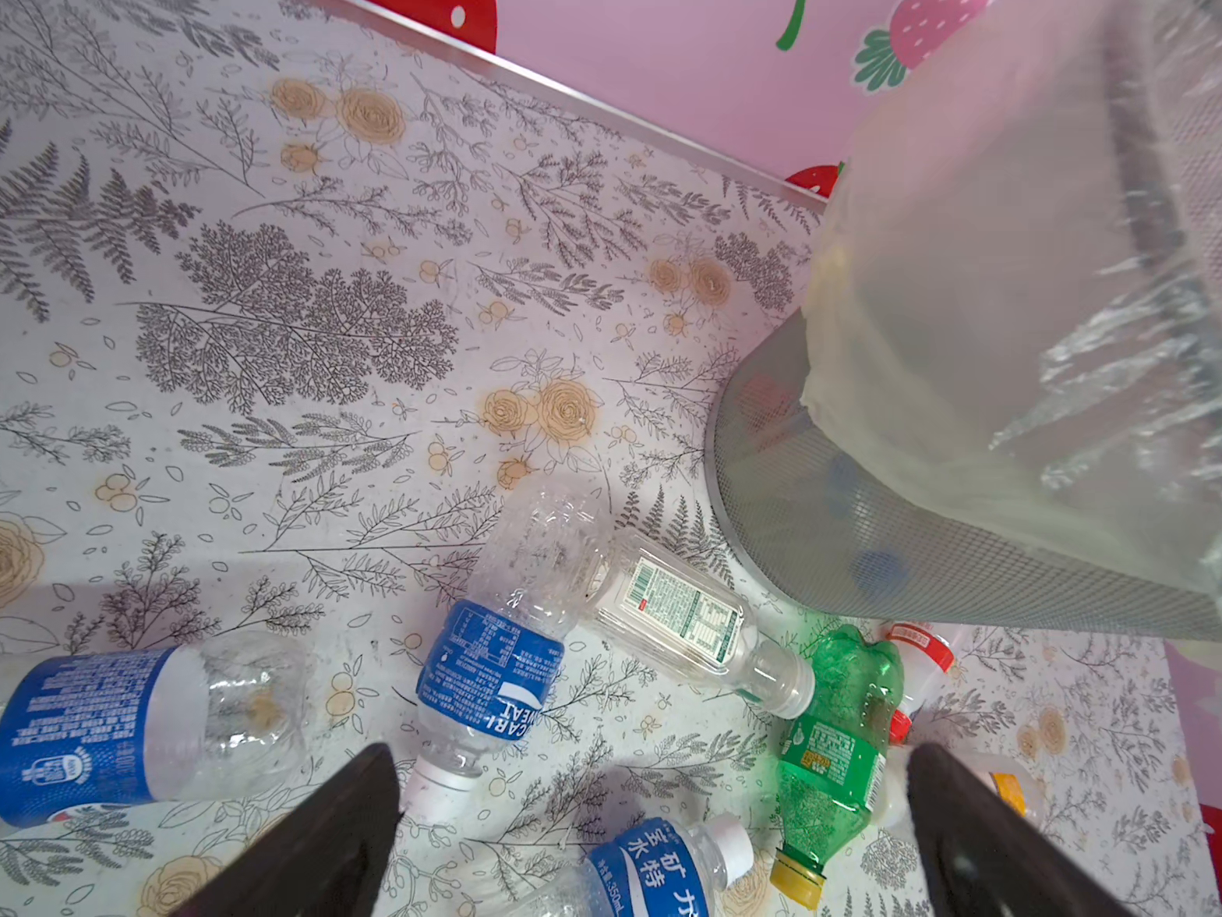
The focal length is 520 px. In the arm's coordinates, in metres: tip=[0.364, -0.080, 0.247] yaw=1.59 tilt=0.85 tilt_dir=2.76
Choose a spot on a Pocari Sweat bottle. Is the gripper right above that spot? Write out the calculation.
Pocari Sweat bottle: at (666, 869)
Where the gripper would land: (502, 697)
Error right in the picture ≈ 0.089 m
Error up in the picture ≈ -0.082 m
Picture right, in the arm's axes = (cos(yaw), sin(yaw)) = (cos(1.59), sin(1.59)) = (-0.019, 1.000)
Picture up, in the arm's axes = (-sin(yaw), cos(yaw)) = (-1.000, -0.019)
Move = error right · picture right + error up · picture up = 0.089 · (-0.019, 1.000) + (-0.082) · (-1.000, -0.019) = (0.080, 0.091) m
New position = tip + move = (0.364, -0.080) + (0.080, 0.091) = (0.444, 0.011) m
Distance to move = √(0.080² + 0.091²) = 0.121 m
Lined up (within 0.02 m)? 0.121 ≥ 0.02, so no
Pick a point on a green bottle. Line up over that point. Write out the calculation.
Green bottle: at (838, 736)
Where the gripper would land: (502, 697)
Error right in the picture ≈ 0.213 m
Error up in the picture ≈ -0.032 m
Picture right, in the arm's axes = (cos(yaw), sin(yaw)) = (cos(1.59), sin(1.59)) = (-0.019, 1.000)
Picture up, in the arm's axes = (-sin(yaw), cos(yaw)) = (-1.000, -0.019)
Move = error right · picture right + error up · picture up = 0.213 · (-0.019, 1.000) + (-0.032) · (-1.000, -0.019) = (0.028, 0.214) m
New position = tip + move = (0.364, -0.080) + (0.028, 0.214) = (0.392, 0.134) m
Distance to move = √(0.028² + 0.214²) = 0.216 m
Lined up to begin with (within 0.02 m)? 0.216 ≥ 0.02, so no
